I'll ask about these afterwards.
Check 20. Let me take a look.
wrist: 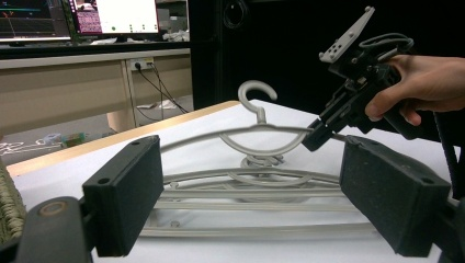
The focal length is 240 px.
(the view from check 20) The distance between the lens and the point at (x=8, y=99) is 1.25 m.
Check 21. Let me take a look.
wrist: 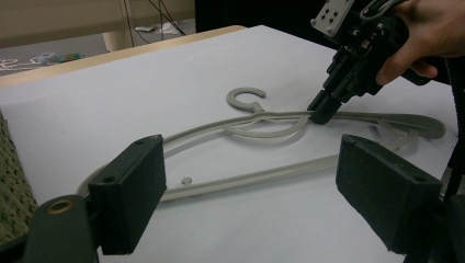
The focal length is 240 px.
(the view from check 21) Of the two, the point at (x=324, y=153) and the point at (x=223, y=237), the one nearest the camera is the point at (x=223, y=237).
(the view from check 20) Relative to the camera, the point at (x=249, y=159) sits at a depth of 0.41 m.
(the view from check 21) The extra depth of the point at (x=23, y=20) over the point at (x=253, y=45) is 0.67 m.
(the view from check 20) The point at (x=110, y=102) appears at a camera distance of 1.62 m.
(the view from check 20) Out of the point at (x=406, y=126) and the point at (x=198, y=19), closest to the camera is the point at (x=406, y=126).
